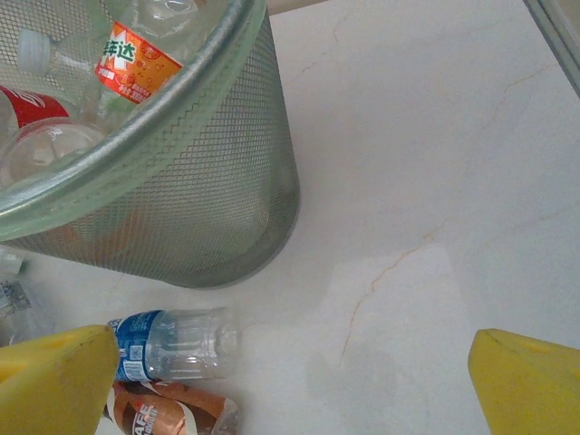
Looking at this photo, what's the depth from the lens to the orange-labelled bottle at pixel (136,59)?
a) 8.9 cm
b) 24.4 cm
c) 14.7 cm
b) 24.4 cm
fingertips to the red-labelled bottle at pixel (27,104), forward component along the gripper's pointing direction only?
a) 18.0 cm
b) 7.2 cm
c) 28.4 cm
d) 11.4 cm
a) 18.0 cm
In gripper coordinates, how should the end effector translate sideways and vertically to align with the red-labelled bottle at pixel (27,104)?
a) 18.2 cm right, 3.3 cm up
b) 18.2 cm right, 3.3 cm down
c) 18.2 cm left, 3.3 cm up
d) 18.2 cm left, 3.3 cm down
c) 18.2 cm left, 3.3 cm up
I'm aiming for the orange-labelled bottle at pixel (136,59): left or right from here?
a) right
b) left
b) left
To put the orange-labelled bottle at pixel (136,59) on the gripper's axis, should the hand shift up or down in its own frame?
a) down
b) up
b) up
